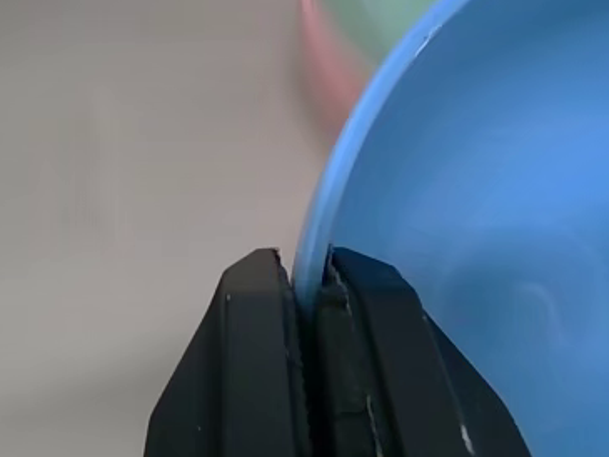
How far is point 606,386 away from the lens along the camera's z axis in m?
0.144

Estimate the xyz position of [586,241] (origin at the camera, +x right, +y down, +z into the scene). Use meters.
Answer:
(0.056, 0.002, 0.139)

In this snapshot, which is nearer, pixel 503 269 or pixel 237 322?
pixel 237 322

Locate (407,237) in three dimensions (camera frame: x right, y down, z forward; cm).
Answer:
(1.9, 0.2, 12.3)

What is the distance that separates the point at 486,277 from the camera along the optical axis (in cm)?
13.3

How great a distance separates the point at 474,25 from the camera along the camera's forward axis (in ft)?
0.305

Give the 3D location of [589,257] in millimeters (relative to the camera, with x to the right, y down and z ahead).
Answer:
(57, 6, 140)

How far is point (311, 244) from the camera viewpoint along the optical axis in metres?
0.082

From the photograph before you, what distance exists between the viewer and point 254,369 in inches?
2.63

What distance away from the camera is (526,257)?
136mm

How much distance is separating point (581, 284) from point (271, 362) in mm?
93

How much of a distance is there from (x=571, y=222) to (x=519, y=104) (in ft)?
0.095

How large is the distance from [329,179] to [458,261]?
0.183ft

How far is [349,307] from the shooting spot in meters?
0.076

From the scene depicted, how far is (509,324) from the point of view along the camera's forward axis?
0.136 metres

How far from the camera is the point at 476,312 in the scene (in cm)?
13.3

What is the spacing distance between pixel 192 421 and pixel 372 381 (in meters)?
0.018

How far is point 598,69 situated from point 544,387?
6.3 centimetres
